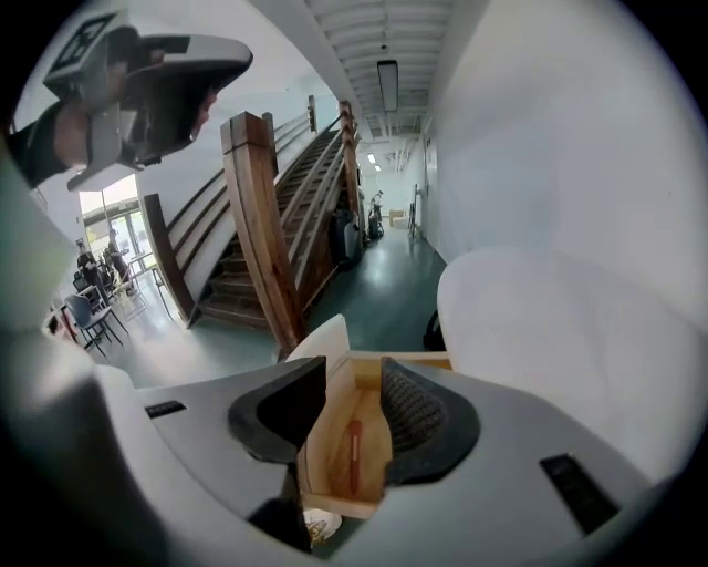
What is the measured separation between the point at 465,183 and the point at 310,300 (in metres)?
1.728

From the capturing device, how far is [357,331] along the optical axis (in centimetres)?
131.5

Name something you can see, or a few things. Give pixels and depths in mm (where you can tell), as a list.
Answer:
- drawer [331, 437]
- slim reddish pen [355, 452]
- wooden staircase [266, 220]: 684 mm

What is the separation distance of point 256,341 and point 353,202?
85.91 inches

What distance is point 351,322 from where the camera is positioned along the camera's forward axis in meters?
1.404

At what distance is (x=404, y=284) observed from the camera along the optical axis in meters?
1.878

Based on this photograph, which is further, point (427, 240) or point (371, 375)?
point (427, 240)

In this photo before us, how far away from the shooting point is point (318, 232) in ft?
5.105

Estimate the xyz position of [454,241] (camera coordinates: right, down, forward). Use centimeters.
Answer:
(105.1, -41.4, 161.7)

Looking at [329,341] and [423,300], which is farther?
[423,300]

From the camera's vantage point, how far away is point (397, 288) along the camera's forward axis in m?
1.804

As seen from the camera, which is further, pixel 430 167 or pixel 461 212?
pixel 430 167

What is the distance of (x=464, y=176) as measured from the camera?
118.3cm

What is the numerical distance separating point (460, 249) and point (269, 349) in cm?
185.2

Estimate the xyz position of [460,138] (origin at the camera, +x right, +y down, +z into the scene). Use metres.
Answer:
(0.934, -1.263, 1.073)

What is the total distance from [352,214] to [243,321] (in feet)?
5.536

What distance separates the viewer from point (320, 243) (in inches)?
64.03

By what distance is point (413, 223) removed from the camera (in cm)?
353.6
